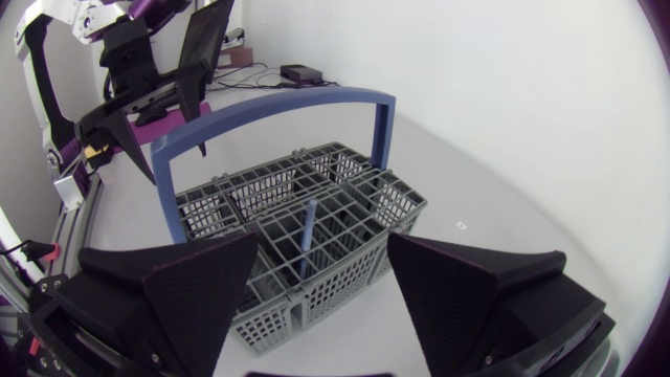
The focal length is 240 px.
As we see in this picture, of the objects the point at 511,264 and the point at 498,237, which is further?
the point at 498,237

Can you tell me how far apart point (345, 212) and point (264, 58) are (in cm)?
191.3

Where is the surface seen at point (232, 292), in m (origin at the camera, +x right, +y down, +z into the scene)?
(-0.036, 0.046, 0.081)

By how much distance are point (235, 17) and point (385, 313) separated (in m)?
2.885

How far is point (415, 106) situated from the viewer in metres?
0.712

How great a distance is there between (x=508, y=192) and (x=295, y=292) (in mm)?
564

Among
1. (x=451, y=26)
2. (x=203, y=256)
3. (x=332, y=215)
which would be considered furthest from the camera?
(x=451, y=26)

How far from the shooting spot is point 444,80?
586 millimetres

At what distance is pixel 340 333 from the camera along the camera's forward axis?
219mm

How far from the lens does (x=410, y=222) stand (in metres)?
0.227

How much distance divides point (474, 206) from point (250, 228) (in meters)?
0.424

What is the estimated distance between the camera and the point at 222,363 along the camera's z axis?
0.563ft

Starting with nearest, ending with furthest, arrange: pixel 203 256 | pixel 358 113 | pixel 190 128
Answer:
pixel 203 256
pixel 190 128
pixel 358 113

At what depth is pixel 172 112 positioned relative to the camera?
693mm

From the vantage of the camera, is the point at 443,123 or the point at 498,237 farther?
the point at 443,123

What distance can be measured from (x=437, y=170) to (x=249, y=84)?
34.50 inches

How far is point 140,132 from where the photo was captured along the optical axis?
56.2cm

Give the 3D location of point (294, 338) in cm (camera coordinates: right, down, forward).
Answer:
(-3.3, 17.2, 21.0)

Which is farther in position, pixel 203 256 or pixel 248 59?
pixel 248 59

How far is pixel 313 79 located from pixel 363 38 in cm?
30.8

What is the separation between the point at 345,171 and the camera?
263 mm

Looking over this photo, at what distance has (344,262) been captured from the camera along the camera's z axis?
0.551ft

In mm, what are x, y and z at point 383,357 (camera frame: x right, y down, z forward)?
(62, 193, 194)
